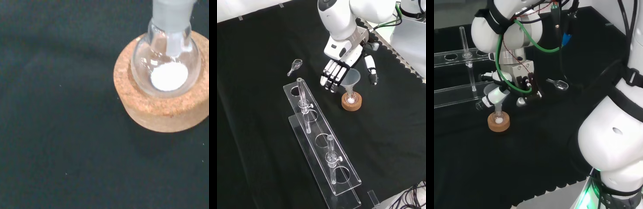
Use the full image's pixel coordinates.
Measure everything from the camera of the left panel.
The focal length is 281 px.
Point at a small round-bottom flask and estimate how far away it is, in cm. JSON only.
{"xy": [165, 64], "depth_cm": 19.0}
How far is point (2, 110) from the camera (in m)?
0.244
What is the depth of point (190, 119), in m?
0.197
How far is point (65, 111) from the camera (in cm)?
23.4
